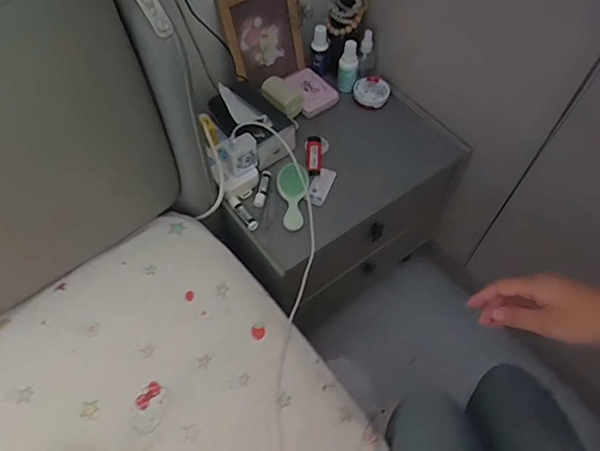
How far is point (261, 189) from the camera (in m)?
0.80
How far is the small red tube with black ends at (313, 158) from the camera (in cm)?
84.8
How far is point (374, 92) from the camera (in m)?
0.91
